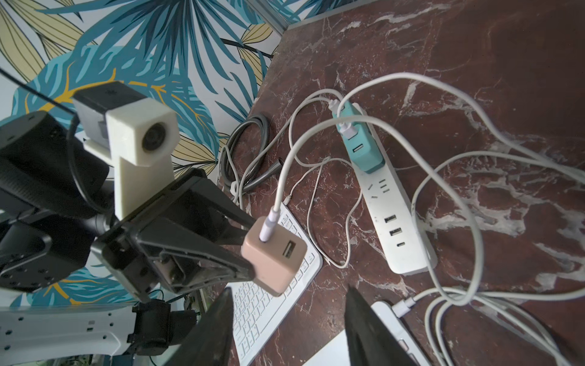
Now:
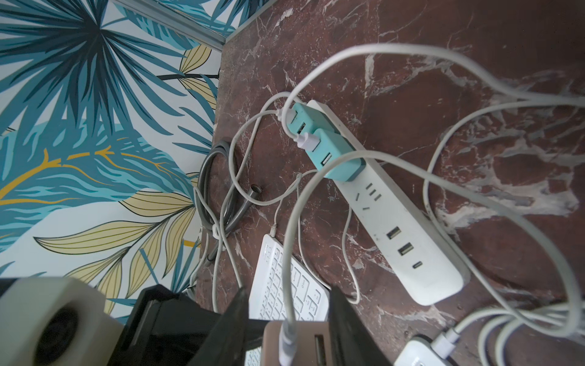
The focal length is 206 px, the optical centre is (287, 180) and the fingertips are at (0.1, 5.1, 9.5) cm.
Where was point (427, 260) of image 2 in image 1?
[409, 242]
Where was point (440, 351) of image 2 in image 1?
[398, 312]
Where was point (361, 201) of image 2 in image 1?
[372, 191]
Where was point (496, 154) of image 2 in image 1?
[483, 183]
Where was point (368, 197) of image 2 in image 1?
[379, 189]
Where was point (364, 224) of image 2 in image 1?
[369, 208]
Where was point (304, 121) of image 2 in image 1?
[349, 115]
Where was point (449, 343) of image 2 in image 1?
[406, 307]
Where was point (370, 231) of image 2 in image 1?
[372, 214]
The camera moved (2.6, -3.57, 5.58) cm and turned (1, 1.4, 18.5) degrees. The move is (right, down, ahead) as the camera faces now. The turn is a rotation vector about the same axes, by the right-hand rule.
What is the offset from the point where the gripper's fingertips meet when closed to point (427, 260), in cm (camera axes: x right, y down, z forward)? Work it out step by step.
Match in image 1: (409, 242)
Lens distortion: small
With the camera's turn undone = (409, 242) rotated by (-1, -1.4, -18.5) degrees = (416, 204)
Parallax in y = 204 - 260 = -56 px
Pixels from centre = 204 - 180 = 24 px
Depth = (focal length * move down - pixels from centre * move ahead) / parallax = (206 * (-3.57) - 24 * 5.58) / (-56) = (-735.42 - 133.92) / (-56) = -869.34 / (-56) = 15.5 cm
Right of the camera ~ 10.6 cm
Down from the camera ~ 5.7 cm
From the fingertips = (right, down, depth) - fingertips = (10.6, 5.7, 15.5) - (0.1, 5.1, 9.5) = (10.5, 0.6, 6.0) cm
Between the fingers? no
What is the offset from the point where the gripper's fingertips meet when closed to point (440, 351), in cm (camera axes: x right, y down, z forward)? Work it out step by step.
Match in image 1: (398, 312)
Lens distortion: small
With the camera's turn undone = (398, 312) rotated by (-1, -1.4, -18.5) degrees = (429, 274)
Parallax in y = 274 - 351 = -77 px
Pixels from centre = 274 - 180 = 94 px
Depth = (focal length * move down - pixels from centre * move ahead) / parallax = (206 * (-3.57) - 94 * 5.58) / (-77) = (-735.42 - 524.52) / (-77) = -1259.94 / (-77) = 16.4 cm
Right of the camera ~ 12.3 cm
Down from the camera ~ 12.8 cm
From the fingertips = (right, down, depth) - fingertips = (12.3, 12.8, 16.4) - (0.1, 5.1, 9.5) = (12.2, 7.7, 6.9) cm
Between the fingers? no
